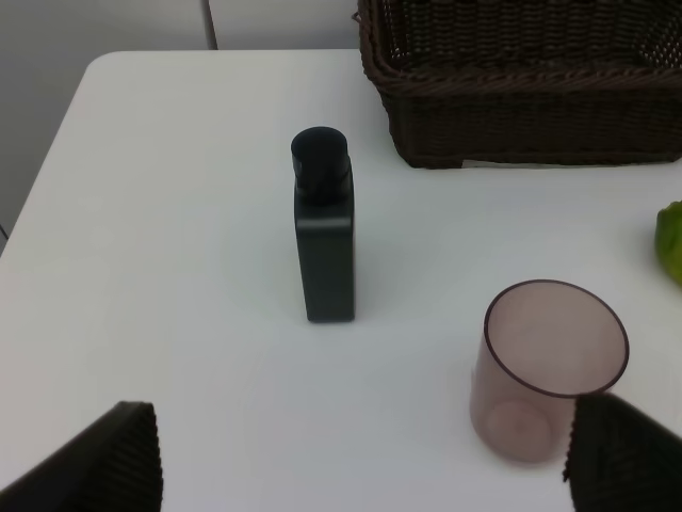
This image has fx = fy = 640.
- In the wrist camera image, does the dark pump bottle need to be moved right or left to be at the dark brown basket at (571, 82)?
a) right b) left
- a
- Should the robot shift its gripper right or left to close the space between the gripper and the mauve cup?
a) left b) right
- b
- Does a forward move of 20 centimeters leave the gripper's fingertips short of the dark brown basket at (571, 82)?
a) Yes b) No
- a
